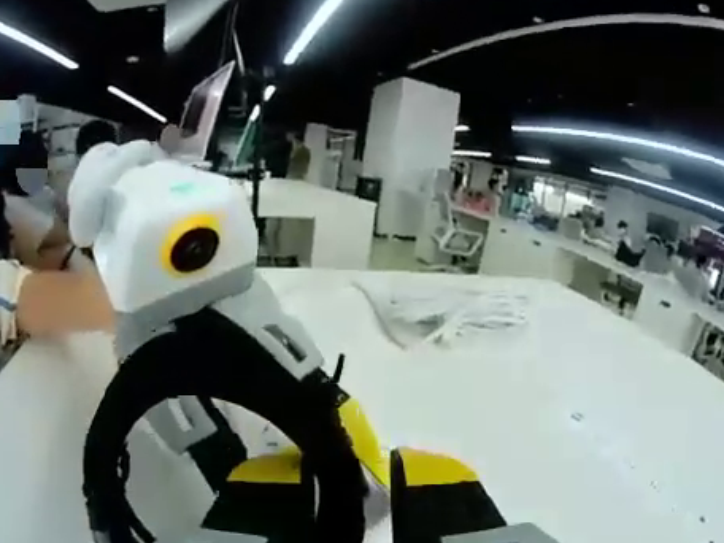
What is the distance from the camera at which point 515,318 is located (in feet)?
1.562

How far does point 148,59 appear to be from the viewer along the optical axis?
10.448 feet

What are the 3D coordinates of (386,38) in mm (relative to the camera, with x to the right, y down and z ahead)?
(297, -2762, 3260)

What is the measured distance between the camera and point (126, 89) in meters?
3.584

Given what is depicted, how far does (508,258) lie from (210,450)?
279.1 cm

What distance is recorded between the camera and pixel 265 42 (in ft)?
11.115

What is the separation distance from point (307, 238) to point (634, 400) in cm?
192.1

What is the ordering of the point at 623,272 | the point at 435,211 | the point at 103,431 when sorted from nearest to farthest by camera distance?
the point at 103,431
the point at 623,272
the point at 435,211

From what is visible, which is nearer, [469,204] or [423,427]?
[423,427]

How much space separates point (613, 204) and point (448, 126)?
8.507ft

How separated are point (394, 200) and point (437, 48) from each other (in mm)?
1996

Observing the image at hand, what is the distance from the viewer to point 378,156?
417.6cm

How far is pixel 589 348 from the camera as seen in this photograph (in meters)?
0.464

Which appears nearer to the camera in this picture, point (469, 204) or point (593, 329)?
point (593, 329)

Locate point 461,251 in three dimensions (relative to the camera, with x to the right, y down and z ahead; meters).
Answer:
(0.912, -0.194, 3.005)

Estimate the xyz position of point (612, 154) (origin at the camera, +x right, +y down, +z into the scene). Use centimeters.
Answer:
(358.7, -179.8, 364.6)

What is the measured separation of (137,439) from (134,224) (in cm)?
17.7

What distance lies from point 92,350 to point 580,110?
5.078 metres

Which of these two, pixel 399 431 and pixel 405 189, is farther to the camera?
pixel 405 189

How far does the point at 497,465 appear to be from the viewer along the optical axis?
8.53 inches

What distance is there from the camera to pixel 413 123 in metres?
3.882

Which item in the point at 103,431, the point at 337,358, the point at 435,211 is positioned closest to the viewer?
the point at 103,431

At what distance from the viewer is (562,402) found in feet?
1.014
